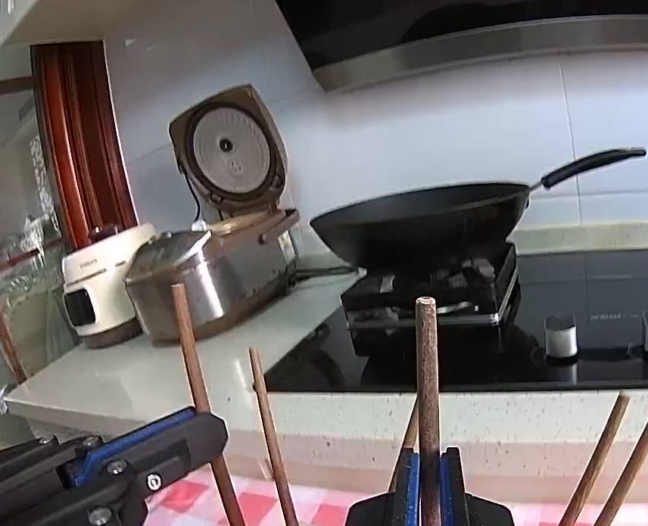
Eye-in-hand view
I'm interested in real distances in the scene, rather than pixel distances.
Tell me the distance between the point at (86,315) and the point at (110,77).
74.6 centimetres

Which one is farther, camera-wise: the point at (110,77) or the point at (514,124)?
the point at (110,77)

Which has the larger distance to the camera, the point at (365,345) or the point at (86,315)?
the point at (86,315)

